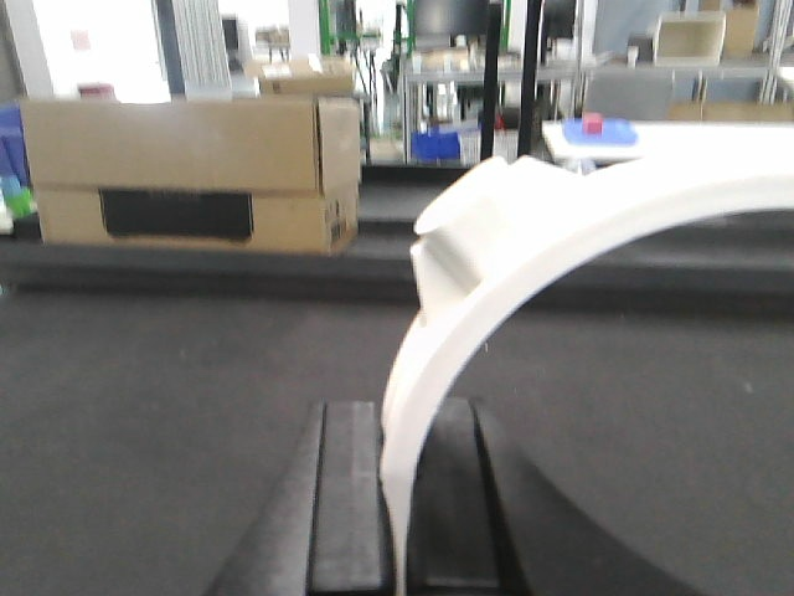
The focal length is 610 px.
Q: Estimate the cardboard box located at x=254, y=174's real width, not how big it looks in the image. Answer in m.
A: 0.216m.
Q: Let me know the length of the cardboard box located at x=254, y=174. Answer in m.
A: 0.511m.
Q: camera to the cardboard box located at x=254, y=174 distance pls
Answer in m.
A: 0.904m.
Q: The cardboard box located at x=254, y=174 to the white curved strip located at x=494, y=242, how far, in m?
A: 0.860m.
